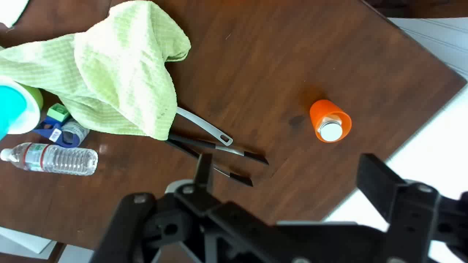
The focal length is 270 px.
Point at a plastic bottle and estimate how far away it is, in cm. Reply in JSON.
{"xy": [58, 159], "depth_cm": 59.2}
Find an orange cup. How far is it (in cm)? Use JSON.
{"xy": [322, 110], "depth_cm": 58.4}
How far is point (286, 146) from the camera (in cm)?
70.9
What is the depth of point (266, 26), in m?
0.538
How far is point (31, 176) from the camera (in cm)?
71.3
